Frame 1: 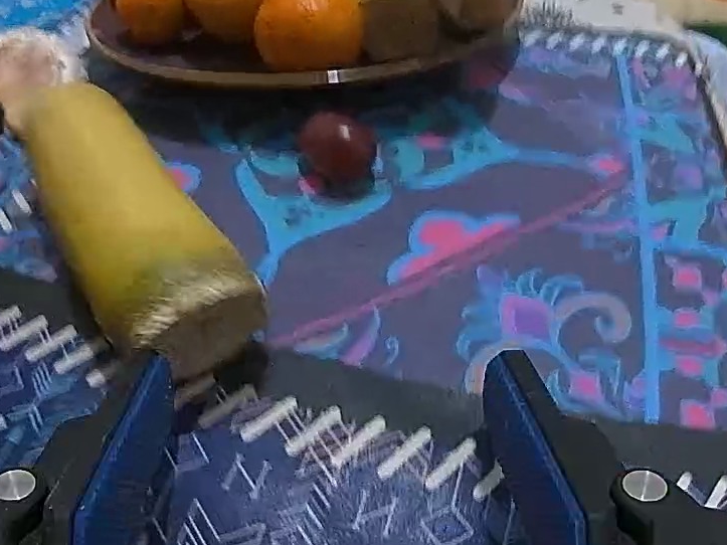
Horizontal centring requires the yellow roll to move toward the right.
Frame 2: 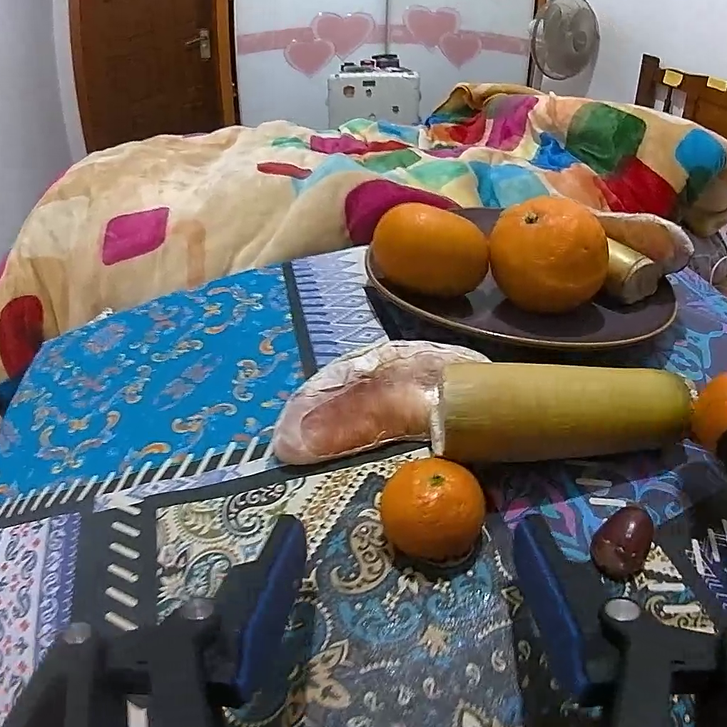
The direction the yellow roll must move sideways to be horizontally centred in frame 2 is left.
